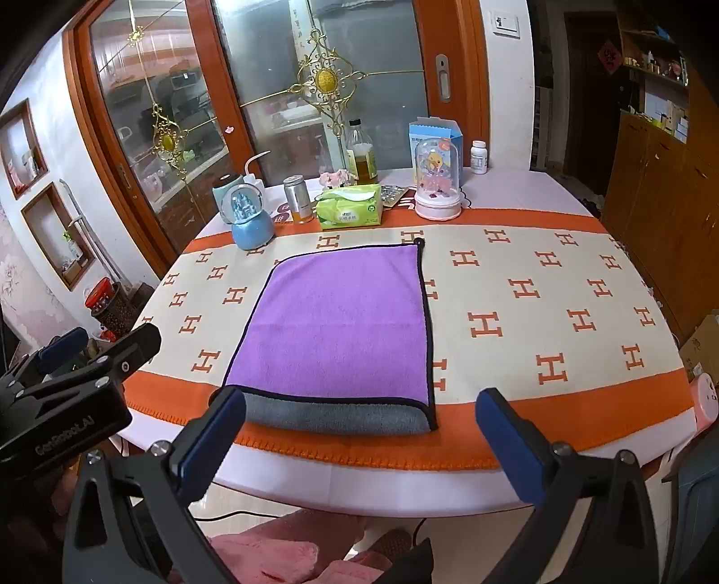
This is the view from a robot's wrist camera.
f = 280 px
Estimate how far pixel 270,373 lies from pixel 269,409 in the physical scene. Use a full sentence.
Answer: Going straight from pixel 269,409 to pixel 270,373 covers 6.0 centimetres.
Along the viewing direction, how far away is pixel 395,440? Use a full sentence.
Answer: The camera is separated from pixel 395,440 by 28.2 centimetres.
What's the spatial distance between pixel 228,117 and pixel 529,179? Use a full sentence.
Answer: The segment joining pixel 228,117 and pixel 529,179 has a length of 100.7 centimetres.
